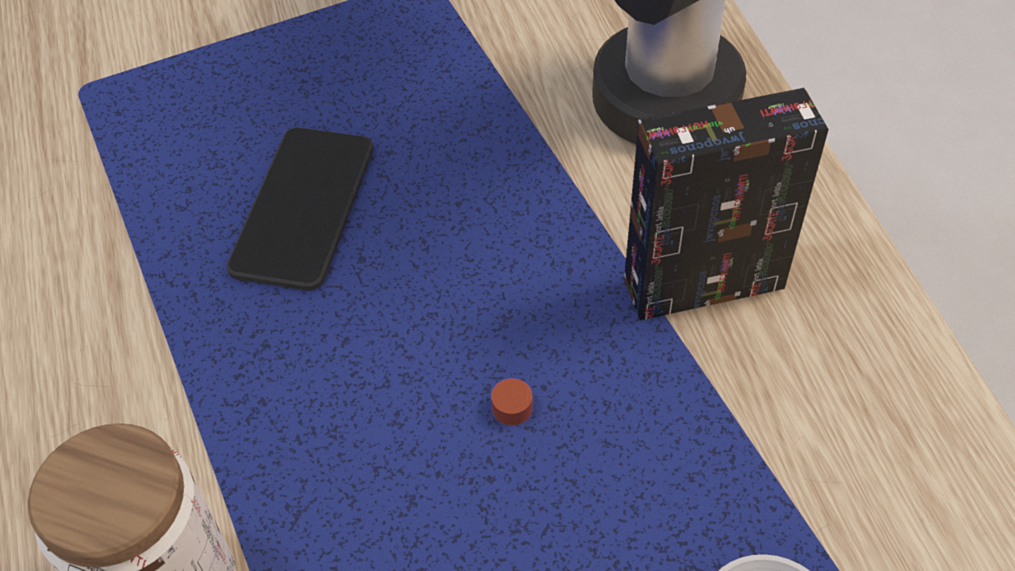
In this image, the depth of the box located at (720, 201) is roughly 70.2 centimetres.
The direct distance between the jar located at (123, 506) and the box located at (720, 201) works out to 37.4 centimetres.
As the crow flies, the cap located at (511, 401) to pixel (105, 524) is 26.1 centimetres.
Comparing the jar located at (123, 506) and the cap located at (511, 401), the smaller distance from the camera belongs to the jar.
Looking at the phone located at (300, 209) and pixel (615, 493), the camera sits closer to pixel (615, 493).
From the lens, pixel (1008, 554) is about 68.1 centimetres away.
